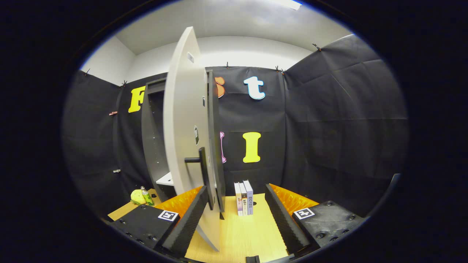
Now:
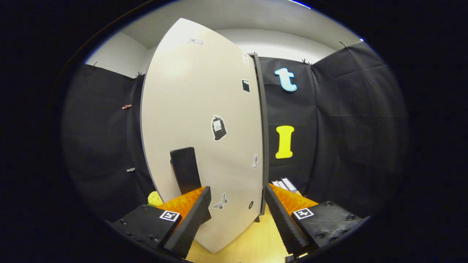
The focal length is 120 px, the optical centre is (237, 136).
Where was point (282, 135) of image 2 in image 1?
[248, 141]
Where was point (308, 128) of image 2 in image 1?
[276, 133]
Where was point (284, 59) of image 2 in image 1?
[256, 67]
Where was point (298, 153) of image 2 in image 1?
[266, 157]
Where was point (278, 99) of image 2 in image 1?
[245, 107]
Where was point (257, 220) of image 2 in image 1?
[221, 217]
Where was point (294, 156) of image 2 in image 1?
[262, 161]
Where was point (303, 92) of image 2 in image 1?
[272, 99]
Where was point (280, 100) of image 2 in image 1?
[248, 108]
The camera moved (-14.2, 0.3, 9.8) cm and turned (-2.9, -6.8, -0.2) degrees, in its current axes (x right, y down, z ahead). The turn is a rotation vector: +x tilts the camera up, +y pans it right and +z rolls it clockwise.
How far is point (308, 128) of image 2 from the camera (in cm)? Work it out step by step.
Same point in image 1: (276, 133)
Lens distortion: too large to triangulate
Depth by eye ≈ 93.2 cm
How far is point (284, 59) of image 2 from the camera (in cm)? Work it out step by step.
Same point in image 1: (256, 67)
Lens distortion: too large to triangulate
Depth by eye ≈ 87.2 cm
